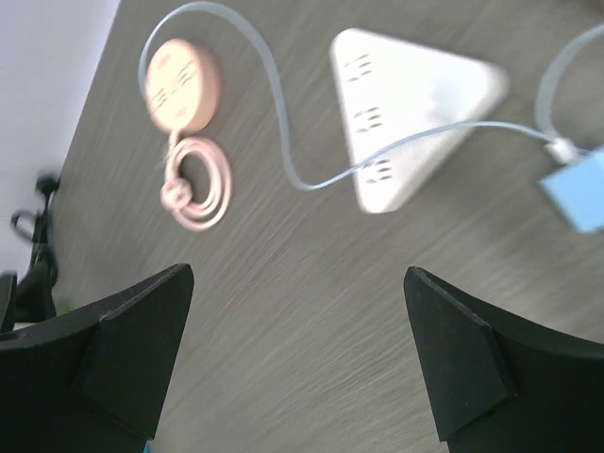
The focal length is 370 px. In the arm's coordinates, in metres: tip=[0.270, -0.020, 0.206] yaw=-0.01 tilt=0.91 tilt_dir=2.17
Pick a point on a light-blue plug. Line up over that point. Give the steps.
Light-blue plug: at (576, 188)
Spot straight below the gripper: (437, 216)
Error right in the picture ≈ 0.090 m
Error up in the picture ≈ 0.029 m
Picture right, in the arm's axes = (cos(yaw), sin(yaw)) = (cos(-0.01), sin(-0.01)) = (1.000, -0.010)
Picture up, in the arm's axes = (-sin(yaw), cos(yaw)) = (0.010, 1.000)
Move = error right × picture right + error up × picture up = 0.090 × (1.000, -0.010) + 0.029 × (0.010, 1.000) = (0.090, 0.028) m
Target = tip + move = (0.270, -0.020) + (0.090, 0.028) = (0.360, 0.008) m
Length of the move = √(0.090² + 0.028²) = 0.094 m
Lined up to begin with (within 0.02 m)? 0.094 ≥ 0.02, so no
